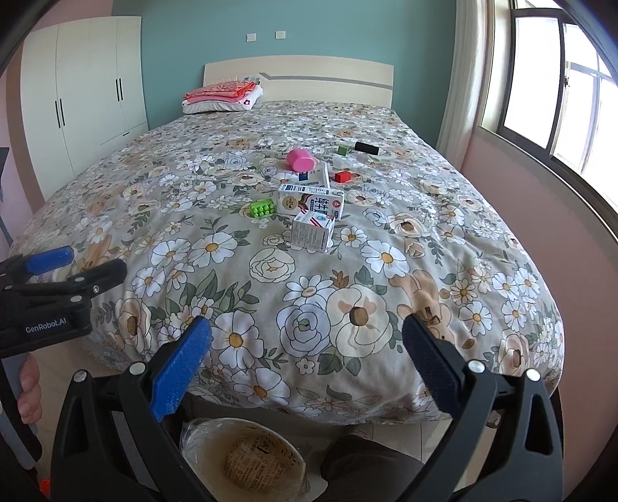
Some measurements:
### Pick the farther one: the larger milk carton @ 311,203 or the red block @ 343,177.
the red block

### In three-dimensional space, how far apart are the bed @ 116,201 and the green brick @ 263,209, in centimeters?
about 45.5 cm

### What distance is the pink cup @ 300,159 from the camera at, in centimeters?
about 59.1 cm

